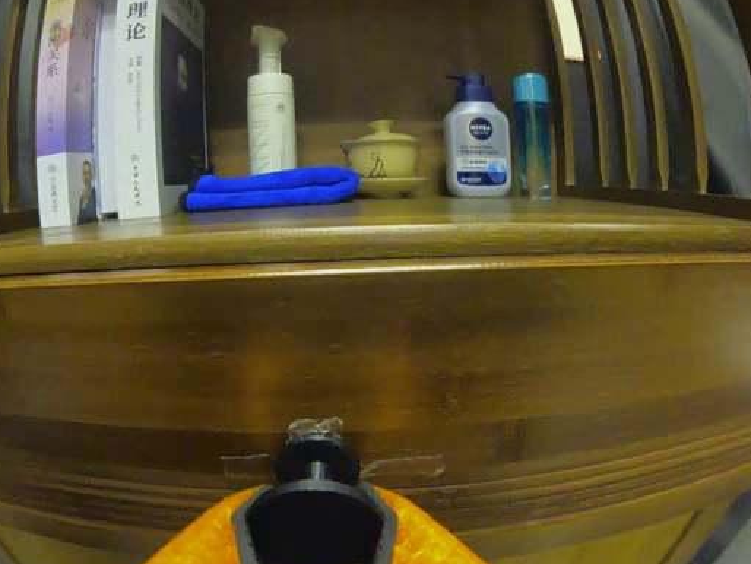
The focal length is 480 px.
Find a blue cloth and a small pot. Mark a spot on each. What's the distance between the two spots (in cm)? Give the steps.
Blue cloth: pixel (320, 184), depth: about 37.6 cm
Small pot: pixel (379, 155), depth: about 42.3 cm
Difference across the image: about 7.1 cm
Depth difference = 42.3 - 37.6 = 4.7 cm
Distance = sqrt(difference across the image^2 + depth difference^2) = sqrt(7.1^2 + 4.7^2) = 8.5 cm
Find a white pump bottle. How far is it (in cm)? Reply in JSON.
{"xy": [268, 85], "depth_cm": 39.7}
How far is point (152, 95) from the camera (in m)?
0.32
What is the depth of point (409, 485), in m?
0.17
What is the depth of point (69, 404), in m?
0.17
